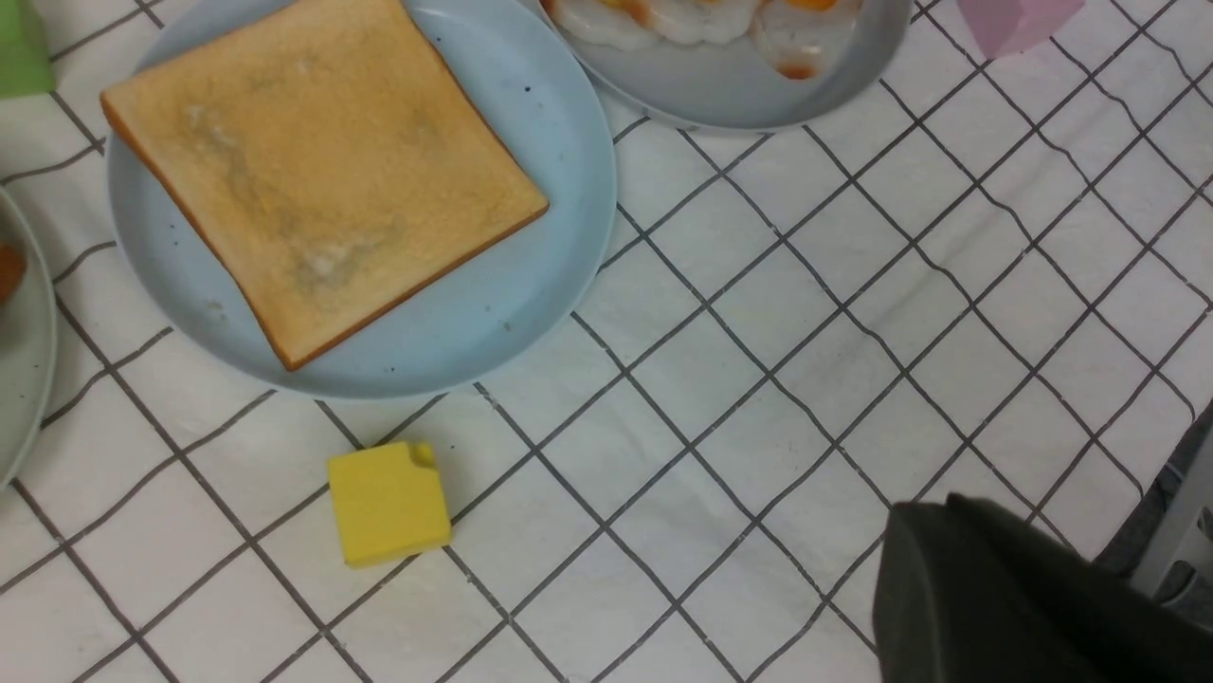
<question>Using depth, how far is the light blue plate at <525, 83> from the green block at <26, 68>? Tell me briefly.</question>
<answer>~0.186m</answer>
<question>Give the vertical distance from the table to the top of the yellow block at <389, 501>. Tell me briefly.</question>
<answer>Its top is 0.034m up.</answer>
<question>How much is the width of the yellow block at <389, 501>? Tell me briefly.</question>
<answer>0.035m</answer>
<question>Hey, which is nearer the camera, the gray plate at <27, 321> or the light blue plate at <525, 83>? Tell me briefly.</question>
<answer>Going with the gray plate.</answer>
